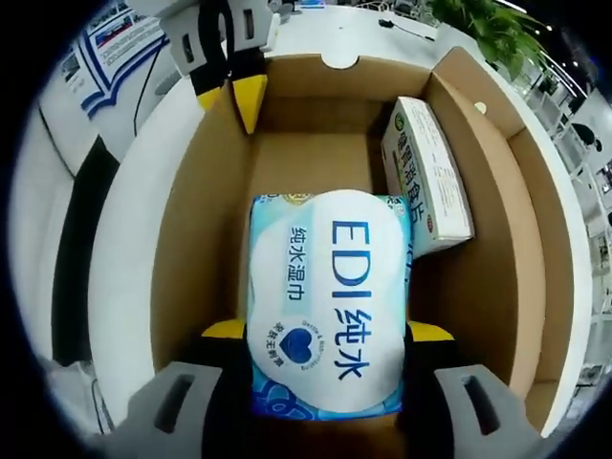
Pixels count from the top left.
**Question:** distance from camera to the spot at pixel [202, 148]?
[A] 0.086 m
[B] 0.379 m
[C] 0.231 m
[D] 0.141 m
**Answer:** [A] 0.086 m

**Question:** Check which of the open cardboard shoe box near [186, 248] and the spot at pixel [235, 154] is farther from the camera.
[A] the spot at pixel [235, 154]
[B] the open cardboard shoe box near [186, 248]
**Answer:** [A] the spot at pixel [235, 154]

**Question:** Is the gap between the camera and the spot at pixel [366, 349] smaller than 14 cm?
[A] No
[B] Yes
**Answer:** [B] Yes

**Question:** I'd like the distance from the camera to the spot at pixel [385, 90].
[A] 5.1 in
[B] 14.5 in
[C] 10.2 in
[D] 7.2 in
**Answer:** [A] 5.1 in

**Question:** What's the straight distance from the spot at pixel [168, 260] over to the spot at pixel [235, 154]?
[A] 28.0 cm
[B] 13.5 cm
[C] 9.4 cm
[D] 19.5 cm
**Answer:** [C] 9.4 cm

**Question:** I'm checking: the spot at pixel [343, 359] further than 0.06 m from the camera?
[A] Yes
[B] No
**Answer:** [A] Yes

